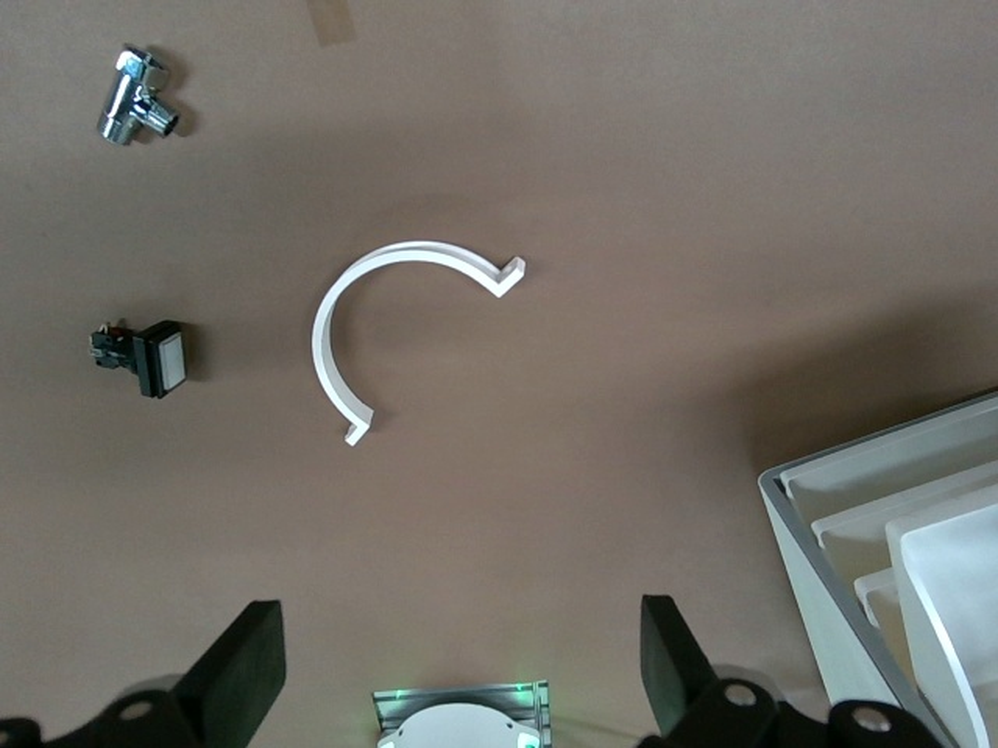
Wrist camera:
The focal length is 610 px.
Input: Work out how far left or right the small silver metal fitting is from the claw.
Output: 21.6 centimeters left
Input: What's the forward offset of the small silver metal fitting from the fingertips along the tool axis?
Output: 22.0 centimeters
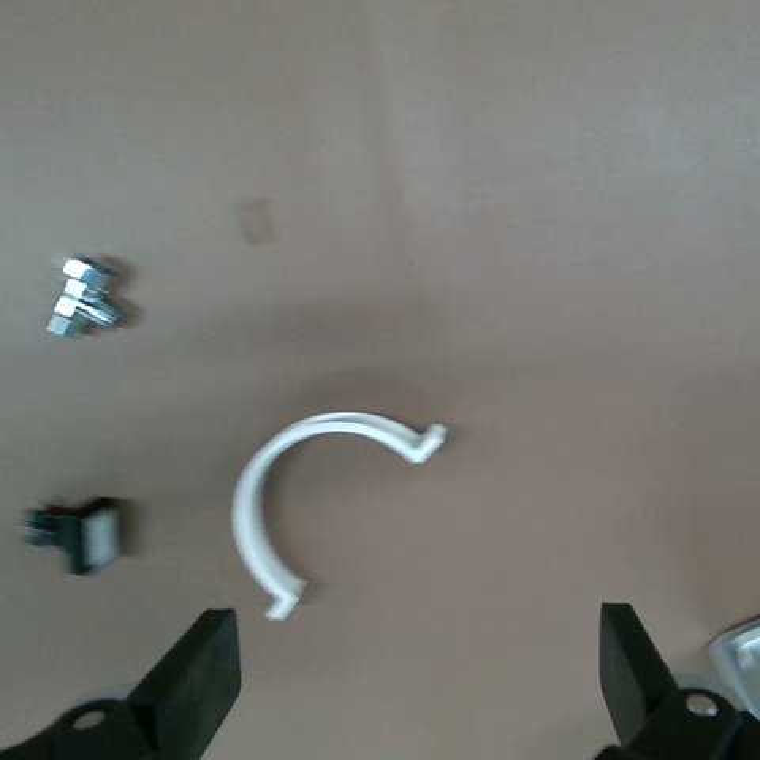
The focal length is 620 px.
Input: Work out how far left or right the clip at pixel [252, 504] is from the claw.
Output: 14.6 centimeters left
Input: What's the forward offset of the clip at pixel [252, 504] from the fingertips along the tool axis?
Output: 29.0 centimeters
